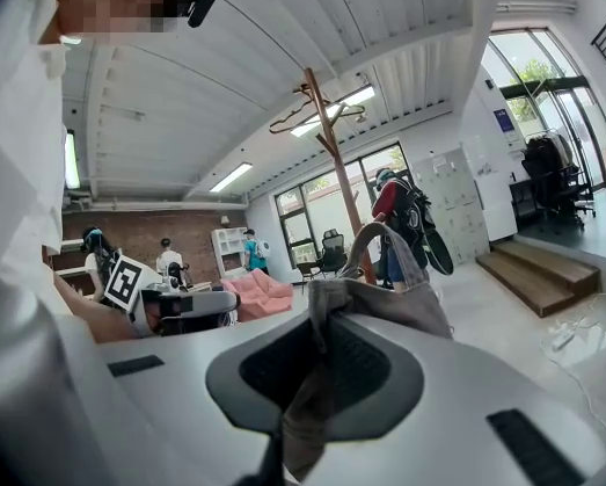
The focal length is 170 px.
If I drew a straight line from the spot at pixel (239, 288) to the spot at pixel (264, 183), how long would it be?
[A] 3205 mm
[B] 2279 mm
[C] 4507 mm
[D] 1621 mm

A

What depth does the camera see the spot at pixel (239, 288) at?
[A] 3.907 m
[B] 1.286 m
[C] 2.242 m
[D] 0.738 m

C

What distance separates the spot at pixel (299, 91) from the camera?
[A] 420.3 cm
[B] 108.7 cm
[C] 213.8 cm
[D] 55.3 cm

D

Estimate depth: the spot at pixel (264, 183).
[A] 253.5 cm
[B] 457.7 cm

B

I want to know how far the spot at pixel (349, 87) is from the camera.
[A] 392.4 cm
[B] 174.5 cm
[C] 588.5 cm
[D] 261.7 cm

B

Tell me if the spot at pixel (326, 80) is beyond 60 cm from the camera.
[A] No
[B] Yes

B

